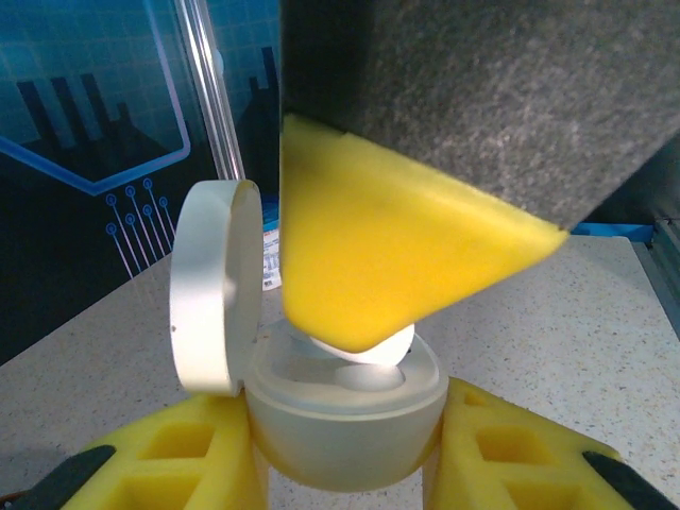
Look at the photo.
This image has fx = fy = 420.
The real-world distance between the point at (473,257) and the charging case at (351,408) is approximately 1.3 inches.
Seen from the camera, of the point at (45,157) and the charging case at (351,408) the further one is the point at (45,157).
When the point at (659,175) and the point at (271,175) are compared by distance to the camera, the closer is the point at (659,175).
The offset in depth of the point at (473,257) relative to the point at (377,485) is -0.9 inches.
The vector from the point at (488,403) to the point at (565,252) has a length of 21.8 inches.
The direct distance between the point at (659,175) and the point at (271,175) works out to 25.2 inches.
